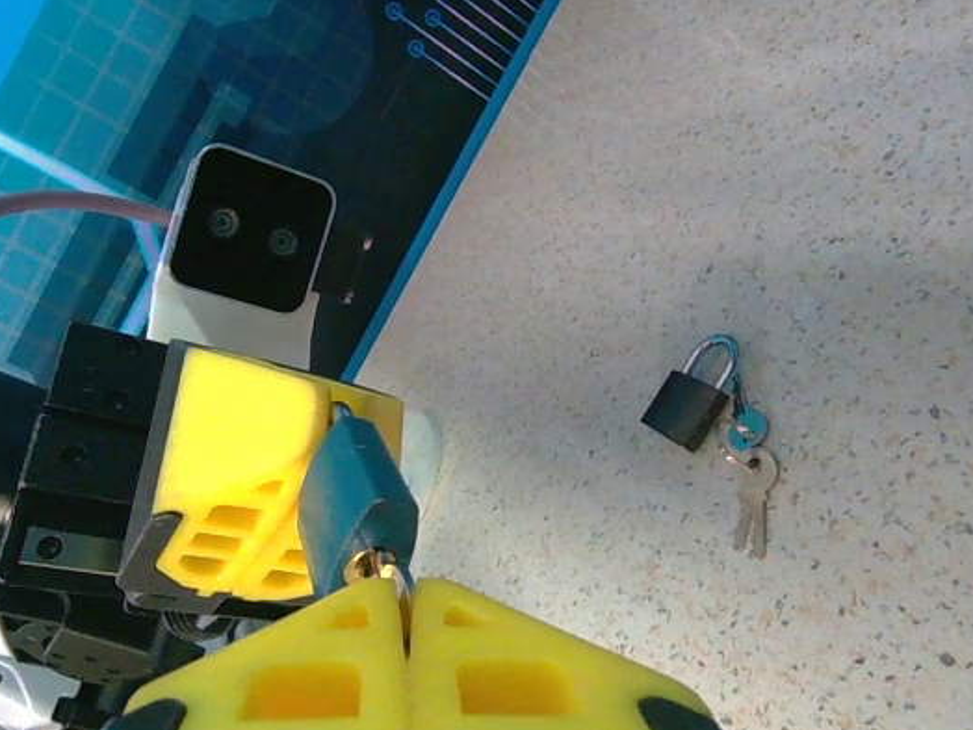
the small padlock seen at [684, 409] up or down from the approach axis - down
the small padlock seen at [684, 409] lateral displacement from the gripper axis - 11.7 cm to the right
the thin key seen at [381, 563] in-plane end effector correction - 0.4 cm to the left and 0.5 cm up
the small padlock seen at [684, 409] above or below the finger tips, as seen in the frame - above
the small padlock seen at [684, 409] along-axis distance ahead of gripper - 19.3 cm
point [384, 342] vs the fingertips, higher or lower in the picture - higher
